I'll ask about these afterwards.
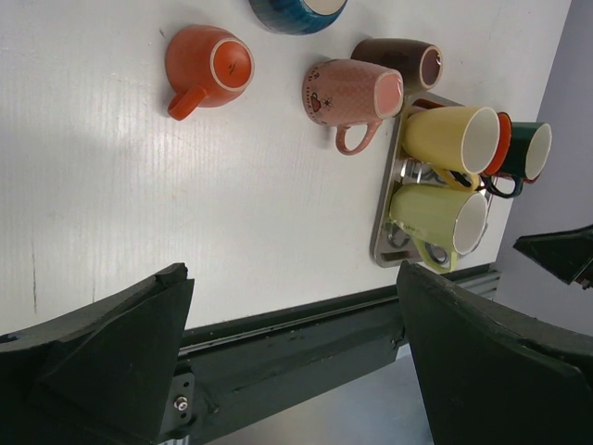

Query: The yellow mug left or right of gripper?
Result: right
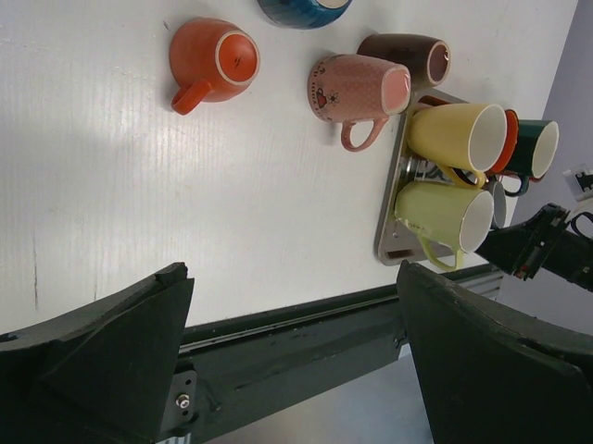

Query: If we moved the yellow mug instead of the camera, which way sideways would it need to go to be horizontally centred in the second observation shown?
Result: left
